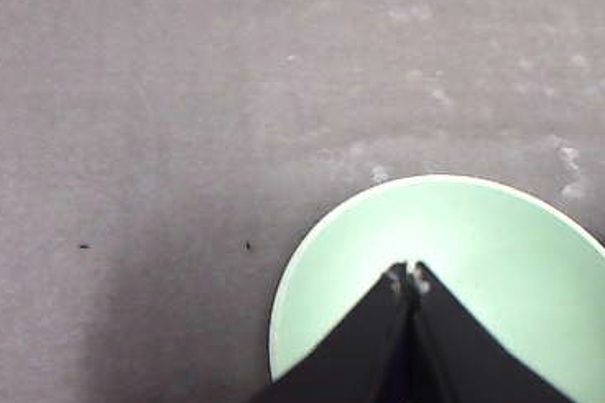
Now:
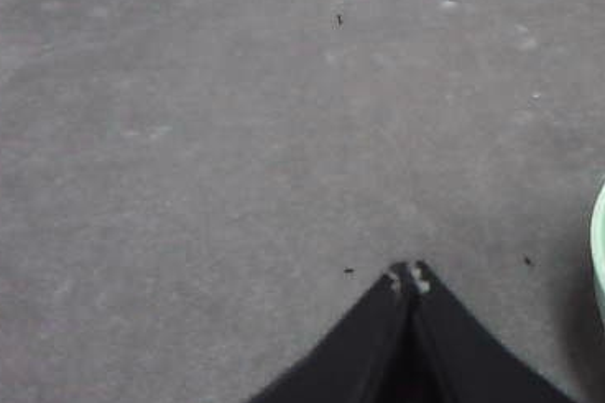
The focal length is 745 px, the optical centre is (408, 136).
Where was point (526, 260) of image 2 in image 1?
[247, 246]
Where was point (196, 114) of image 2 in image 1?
out of view
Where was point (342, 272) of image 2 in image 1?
[78, 247]
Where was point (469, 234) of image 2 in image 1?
[202, 213]
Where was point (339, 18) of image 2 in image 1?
out of view
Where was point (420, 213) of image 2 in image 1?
[160, 186]
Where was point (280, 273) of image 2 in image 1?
[16, 246]
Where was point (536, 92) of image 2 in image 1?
[292, 54]
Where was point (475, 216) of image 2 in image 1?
[211, 194]
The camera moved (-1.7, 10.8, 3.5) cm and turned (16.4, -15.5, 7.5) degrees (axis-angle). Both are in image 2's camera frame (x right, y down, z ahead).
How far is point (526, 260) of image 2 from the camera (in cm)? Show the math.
Same point in image 1: (247, 246)
Lens distortion: small
Without the rotation = (247, 246) rotated by (-16.4, 15.5, -7.5) degrees = (478, 485)
Disparity in y = 485 - 260 = 225 px
Pixels from centre = 485 - 136 = 349 px
Depth = (focal length * move down - pixels from centre * move ahead) / disparity = (745 * 10.8 - 349 * 3.5) / 225 = (8046 - 1221.5) / 225 = 6824.5 / 225 = 30.3 cm
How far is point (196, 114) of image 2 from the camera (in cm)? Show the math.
Same point in image 1: out of view, so can't triangulate
Depth ≈ 41.7 cm
